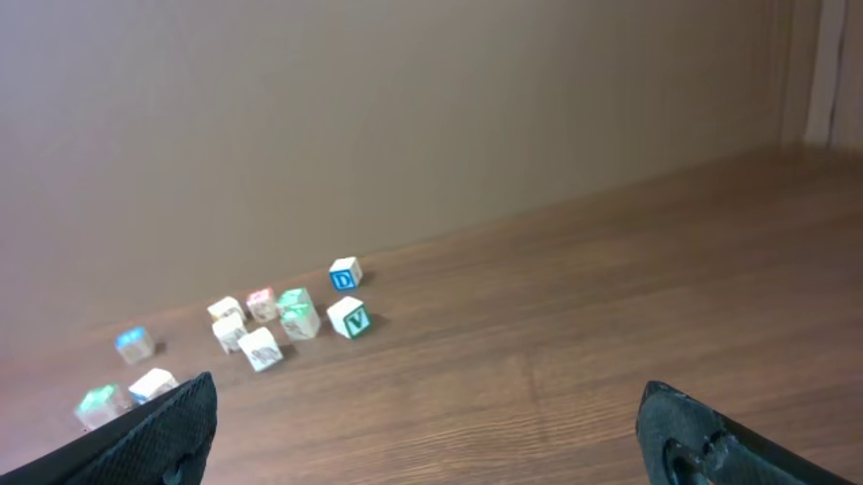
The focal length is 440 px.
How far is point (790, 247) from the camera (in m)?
0.40
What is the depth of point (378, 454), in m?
0.32
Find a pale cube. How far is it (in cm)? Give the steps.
Pixel: (259, 345)
Endpoints: (252, 332), (269, 366)
Apparent span = sqrt((269 - 252)^2 + (366 - 332)^2) = 38 px
Actual span ≈ 3.9 cm
Distance from the camera = focal length * actual span / apparent span = 440 * 3.9 / 38 = 45.2 cm
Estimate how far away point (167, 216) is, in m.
0.60
